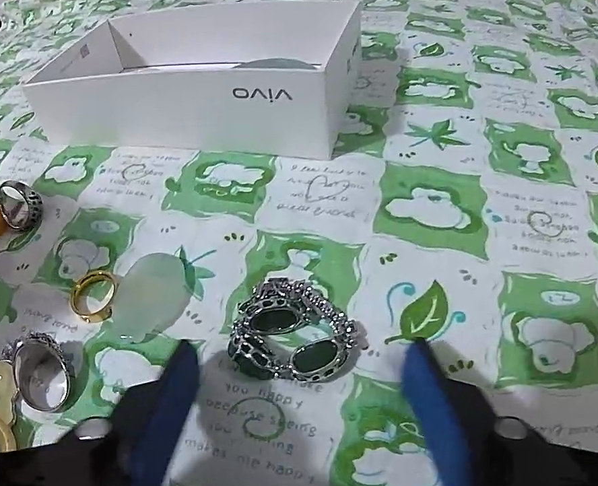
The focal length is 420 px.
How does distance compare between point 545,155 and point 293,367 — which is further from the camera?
point 545,155

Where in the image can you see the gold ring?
[92,293]

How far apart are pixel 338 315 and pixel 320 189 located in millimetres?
60

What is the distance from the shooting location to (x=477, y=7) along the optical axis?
0.979 ft

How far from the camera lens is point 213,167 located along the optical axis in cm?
18.7

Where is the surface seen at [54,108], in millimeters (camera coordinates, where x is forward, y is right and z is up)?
(199, -140, 77)

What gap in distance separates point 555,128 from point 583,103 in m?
0.047

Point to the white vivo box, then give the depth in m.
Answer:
(196, 89), 0.169 m

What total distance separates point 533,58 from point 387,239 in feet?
0.655

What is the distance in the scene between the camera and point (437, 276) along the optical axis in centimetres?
13.7

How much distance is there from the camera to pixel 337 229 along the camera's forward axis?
0.155 metres

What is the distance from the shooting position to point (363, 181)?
17.1 cm

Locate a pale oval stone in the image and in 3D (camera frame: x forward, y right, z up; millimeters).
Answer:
(156, 297), at (143, -52, -20)

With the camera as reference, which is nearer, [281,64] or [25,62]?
[281,64]

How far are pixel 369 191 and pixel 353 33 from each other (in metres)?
0.094

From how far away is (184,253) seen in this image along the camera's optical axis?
155 millimetres

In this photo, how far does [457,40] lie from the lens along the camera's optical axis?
250 mm

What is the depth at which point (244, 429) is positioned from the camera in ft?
0.360

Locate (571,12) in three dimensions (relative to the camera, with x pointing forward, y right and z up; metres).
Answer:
(0.305, 0.277, 0.236)

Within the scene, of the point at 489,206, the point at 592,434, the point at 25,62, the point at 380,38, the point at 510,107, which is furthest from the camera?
the point at 25,62
